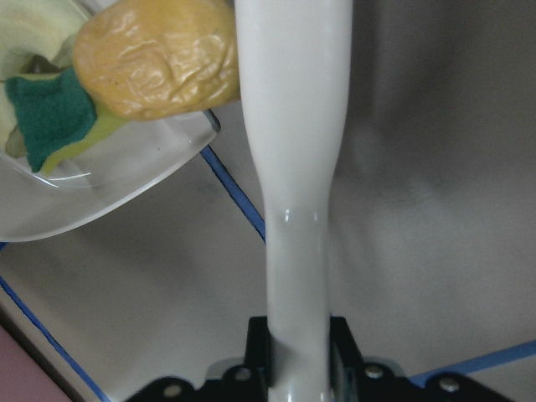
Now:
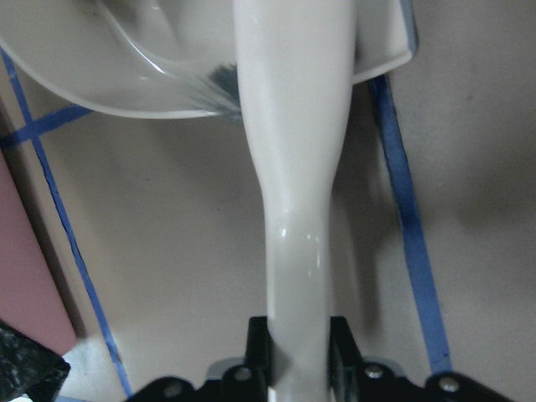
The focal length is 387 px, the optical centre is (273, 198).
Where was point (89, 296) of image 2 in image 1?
[76, 372]
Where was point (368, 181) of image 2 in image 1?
[231, 219]
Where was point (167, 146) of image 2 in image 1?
[90, 238]
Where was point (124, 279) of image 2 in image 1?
[98, 348]
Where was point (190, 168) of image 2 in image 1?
[112, 249]
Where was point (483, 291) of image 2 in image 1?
[330, 266]
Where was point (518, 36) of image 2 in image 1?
hidden
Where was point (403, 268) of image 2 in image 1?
hidden
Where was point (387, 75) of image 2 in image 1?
[212, 149]
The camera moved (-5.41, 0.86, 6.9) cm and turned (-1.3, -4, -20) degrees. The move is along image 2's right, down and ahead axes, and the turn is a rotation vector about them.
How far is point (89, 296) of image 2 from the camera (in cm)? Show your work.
Same point in image 1: (76, 372)
Lens distortion: small
Corrected for the turn = (76, 372) rotated by (1.3, 4, 20) degrees = (66, 286)
Parallax in x = 66 − 89 = -23 px
Pixels from centre = 66 − 273 = -207 px
Depth = (focal length × move right − pixels from centre × move ahead) ÷ parallax = (387 × (-5.41) − (-207) × 6.9) ÷ (-23) = (-2093.67 − (-1428.3)) ÷ (-23) = -665.37 ÷ (-23) = 28.9 cm
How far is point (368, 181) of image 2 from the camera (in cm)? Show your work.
Same point in image 1: (231, 219)
Lens distortion: small
Corrected for the turn = (231, 219) rotated by (1.3, 4, 20) degrees = (255, 199)
Parallax in x = 255 − 368 = -113 px
Pixels from centre = 255 − 273 = -18 px
Depth = (focal length × move right − pixels from centre × move ahead) ÷ parallax = (387 × (-5.41) − (-18) × 6.9) ÷ (-113) = (-2093.67 − (-124.2)) ÷ (-113) = -1969.47 ÷ (-113) = 17.4 cm
